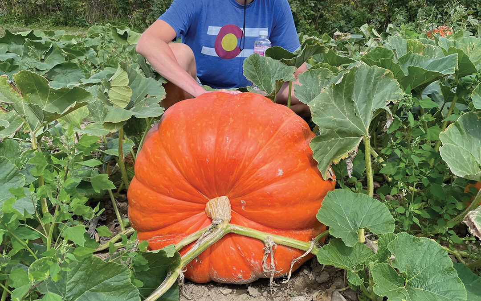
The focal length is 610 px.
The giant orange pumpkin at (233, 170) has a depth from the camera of 2.10m.
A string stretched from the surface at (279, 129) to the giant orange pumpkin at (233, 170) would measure 0.23m.
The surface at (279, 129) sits 2.17m from the camera.
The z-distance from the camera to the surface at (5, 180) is 1.90m.
